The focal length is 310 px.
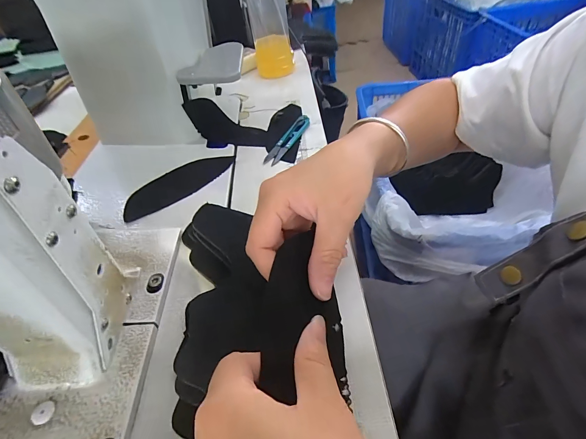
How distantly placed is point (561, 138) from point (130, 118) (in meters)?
0.46

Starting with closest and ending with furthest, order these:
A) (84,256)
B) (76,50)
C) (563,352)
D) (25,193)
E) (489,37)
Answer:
(25,193), (84,256), (563,352), (76,50), (489,37)

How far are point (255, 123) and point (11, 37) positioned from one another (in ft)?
3.01

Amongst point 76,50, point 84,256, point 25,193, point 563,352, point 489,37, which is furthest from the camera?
point 489,37

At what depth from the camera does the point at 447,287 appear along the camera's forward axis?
407mm

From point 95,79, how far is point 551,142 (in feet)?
1.53

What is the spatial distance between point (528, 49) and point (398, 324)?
294 mm

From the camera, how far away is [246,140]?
412 mm

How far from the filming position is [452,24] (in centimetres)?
171.2

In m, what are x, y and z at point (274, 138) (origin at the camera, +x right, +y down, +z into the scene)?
(-0.025, -0.109, 0.412)

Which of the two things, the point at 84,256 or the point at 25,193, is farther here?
the point at 84,256

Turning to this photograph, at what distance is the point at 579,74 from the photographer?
8.39 inches

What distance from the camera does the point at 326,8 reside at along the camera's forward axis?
2.11 metres

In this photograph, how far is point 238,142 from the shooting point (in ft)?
1.33

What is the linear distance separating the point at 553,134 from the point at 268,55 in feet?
1.37

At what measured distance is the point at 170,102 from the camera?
1.331 feet

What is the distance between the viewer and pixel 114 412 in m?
0.19

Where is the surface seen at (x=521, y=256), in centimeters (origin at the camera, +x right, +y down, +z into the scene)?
(18.9, 3.0, 25.2)

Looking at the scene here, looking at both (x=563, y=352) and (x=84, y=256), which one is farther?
(x=563, y=352)

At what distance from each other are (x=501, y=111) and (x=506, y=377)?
0.24 metres

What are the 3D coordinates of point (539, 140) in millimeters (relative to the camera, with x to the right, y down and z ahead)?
(208, -67, 257)

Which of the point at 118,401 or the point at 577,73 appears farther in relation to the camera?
the point at 577,73

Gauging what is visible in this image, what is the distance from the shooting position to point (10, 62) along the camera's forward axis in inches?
33.07
